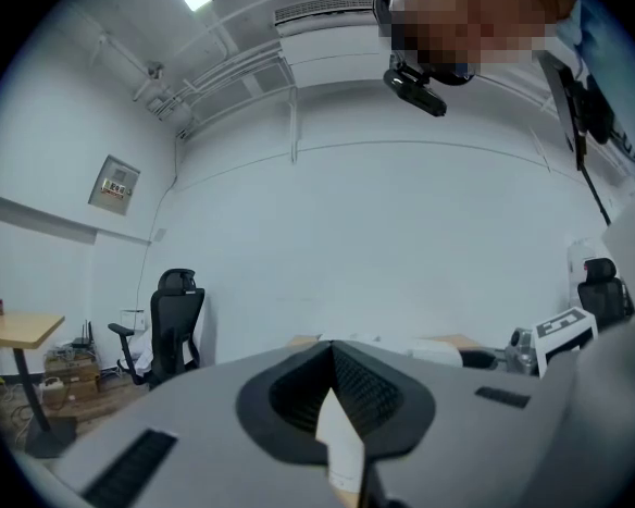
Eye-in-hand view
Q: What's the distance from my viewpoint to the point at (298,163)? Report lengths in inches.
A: It's about 44.1 inches away.
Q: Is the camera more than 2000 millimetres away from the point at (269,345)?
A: No
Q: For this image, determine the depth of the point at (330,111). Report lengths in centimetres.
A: Roughly 117.2 centimetres.
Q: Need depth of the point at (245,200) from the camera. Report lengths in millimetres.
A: It's roughly 1178 millimetres from the lens.
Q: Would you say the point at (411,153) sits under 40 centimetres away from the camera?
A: No
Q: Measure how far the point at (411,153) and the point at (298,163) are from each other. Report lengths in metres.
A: Just about 0.794 metres.
